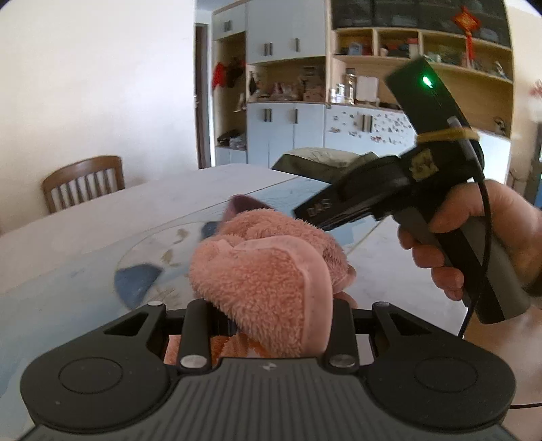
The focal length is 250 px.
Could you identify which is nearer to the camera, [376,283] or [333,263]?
[333,263]

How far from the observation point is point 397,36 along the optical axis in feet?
4.827

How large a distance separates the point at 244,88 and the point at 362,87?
1391 mm

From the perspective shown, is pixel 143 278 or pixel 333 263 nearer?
pixel 333 263

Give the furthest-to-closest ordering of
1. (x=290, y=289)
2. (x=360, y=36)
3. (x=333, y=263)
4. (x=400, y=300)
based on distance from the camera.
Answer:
(x=360, y=36) > (x=400, y=300) > (x=333, y=263) > (x=290, y=289)

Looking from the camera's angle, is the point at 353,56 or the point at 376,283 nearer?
the point at 376,283

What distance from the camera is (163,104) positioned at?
1225 mm

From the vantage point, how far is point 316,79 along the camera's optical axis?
7.181 feet

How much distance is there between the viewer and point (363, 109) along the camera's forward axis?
71.57 inches

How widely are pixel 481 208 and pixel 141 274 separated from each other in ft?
1.189

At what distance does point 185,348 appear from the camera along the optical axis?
0.207 feet

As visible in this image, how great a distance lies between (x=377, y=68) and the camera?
1800mm

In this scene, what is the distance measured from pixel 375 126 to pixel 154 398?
2.139 m

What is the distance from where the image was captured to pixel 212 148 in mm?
3169

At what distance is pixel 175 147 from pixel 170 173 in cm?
16.0

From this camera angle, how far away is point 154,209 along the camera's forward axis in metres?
0.501

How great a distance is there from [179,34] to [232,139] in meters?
1.884

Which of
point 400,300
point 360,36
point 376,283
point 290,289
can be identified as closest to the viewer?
point 290,289

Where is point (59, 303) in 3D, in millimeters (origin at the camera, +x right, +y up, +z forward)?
(-271, -100, 234)

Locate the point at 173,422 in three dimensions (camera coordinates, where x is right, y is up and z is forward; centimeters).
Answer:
(-1.9, -3.9, 3.6)

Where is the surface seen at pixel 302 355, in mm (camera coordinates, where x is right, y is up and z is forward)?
(10, -37, 65)

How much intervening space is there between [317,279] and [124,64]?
1.437m

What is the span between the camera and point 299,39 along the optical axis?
73.28 inches
